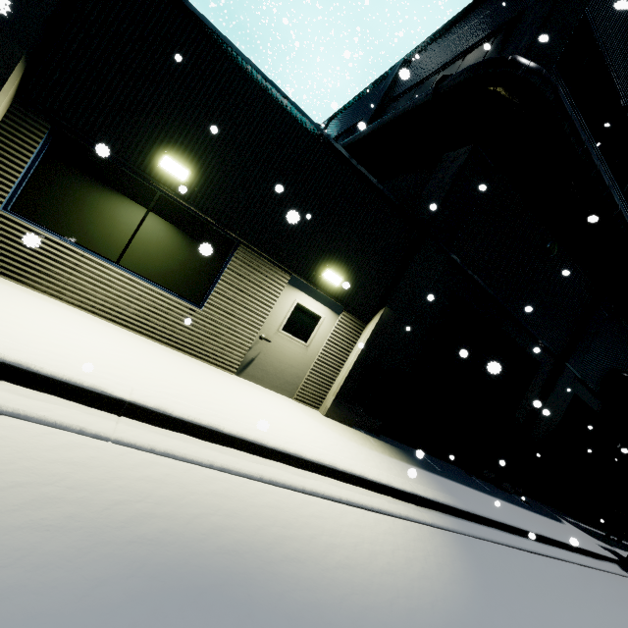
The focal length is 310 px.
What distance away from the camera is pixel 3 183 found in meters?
4.43

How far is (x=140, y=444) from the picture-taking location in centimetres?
308

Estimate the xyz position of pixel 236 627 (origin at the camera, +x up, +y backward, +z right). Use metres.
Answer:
(-2.00, -2.00, -0.49)

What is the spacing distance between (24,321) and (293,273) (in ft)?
13.7

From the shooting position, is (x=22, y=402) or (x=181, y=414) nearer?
(x=22, y=402)

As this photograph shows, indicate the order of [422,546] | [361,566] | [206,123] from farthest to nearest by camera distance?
[206,123] → [422,546] → [361,566]

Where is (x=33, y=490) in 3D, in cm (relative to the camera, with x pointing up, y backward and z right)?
(-120, -213, -190)

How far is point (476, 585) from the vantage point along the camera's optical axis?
4168mm

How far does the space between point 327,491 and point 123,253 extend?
16.1 ft

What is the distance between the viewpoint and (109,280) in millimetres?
5172

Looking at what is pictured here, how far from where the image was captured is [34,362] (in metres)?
2.96

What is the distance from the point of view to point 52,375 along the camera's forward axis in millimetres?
2994

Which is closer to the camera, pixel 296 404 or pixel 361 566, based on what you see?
pixel 361 566

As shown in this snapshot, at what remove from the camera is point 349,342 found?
7.35 metres

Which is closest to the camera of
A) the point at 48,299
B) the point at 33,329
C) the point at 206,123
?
the point at 33,329

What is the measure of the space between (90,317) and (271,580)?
182 inches

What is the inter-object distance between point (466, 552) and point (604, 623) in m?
2.95

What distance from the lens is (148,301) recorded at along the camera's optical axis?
17.9ft

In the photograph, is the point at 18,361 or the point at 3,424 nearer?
the point at 3,424

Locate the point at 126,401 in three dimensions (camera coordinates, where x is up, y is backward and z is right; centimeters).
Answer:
(-93, -332, -199)

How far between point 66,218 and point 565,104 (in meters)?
10.3

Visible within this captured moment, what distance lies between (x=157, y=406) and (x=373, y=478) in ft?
11.5

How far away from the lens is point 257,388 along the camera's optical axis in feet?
21.1
